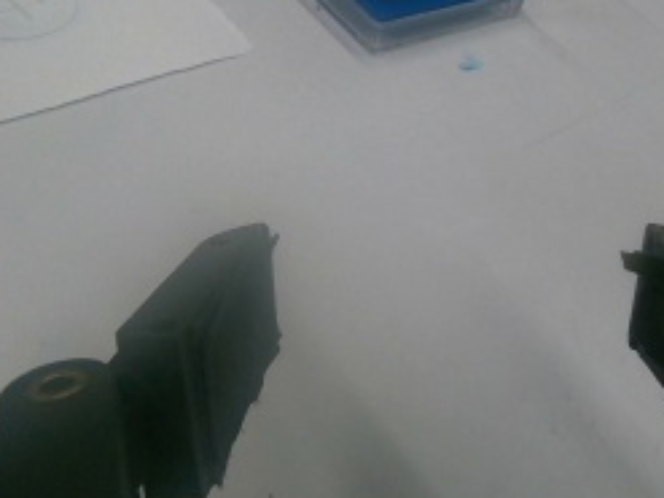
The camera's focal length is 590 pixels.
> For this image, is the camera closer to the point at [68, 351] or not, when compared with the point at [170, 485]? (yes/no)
No.
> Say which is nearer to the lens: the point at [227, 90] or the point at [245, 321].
The point at [245, 321].
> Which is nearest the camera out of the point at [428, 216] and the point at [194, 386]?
The point at [194, 386].
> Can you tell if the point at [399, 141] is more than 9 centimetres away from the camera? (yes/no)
Yes.
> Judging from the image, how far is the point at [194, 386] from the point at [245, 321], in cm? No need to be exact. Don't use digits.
Two centimetres.
